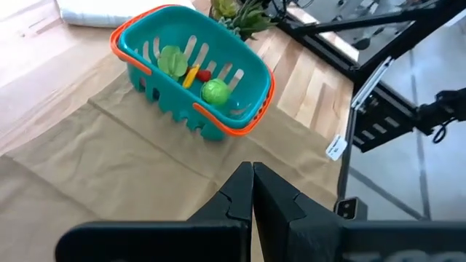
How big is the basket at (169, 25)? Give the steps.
Actual span ≈ 24.0 cm
Opposite edges: (128, 21), (259, 119)
Span in the image = √((259 - 128)² + (119 - 21)²) = 164 px
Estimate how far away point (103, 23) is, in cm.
41.1
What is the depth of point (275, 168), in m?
0.426
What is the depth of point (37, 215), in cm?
26.2
